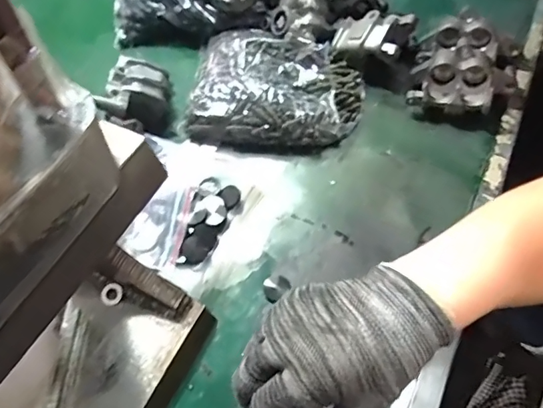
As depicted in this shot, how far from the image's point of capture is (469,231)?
335 mm

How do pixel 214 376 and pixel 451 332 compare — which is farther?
pixel 214 376

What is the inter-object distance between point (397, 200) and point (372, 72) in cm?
24.8

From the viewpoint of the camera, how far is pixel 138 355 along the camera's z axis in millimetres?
371

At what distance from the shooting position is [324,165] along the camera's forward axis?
1.653 ft

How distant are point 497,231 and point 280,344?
0.584 ft

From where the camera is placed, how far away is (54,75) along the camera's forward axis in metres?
0.171

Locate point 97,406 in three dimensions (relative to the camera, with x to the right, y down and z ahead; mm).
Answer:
(-130, 151, 349)

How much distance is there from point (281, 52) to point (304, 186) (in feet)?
0.569

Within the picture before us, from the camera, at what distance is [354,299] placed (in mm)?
274

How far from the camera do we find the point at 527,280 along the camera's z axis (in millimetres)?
321

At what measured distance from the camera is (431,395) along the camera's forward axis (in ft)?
1.201

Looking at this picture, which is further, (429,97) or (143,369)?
(429,97)

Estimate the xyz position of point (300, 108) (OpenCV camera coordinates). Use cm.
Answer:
(3.2, -10.4, 51.2)

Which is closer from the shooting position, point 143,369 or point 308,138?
point 143,369

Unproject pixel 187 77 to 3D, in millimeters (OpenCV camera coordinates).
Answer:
(-107, -161, 600)

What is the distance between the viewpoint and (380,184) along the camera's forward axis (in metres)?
0.481

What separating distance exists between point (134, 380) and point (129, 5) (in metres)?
0.475

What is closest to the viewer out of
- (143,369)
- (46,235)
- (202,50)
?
(46,235)

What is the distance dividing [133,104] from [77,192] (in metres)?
0.354

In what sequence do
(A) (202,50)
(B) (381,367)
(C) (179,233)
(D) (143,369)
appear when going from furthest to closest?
(A) (202,50) > (C) (179,233) > (D) (143,369) > (B) (381,367)

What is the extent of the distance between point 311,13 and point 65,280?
461 millimetres

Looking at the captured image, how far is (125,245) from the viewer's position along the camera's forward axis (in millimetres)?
458
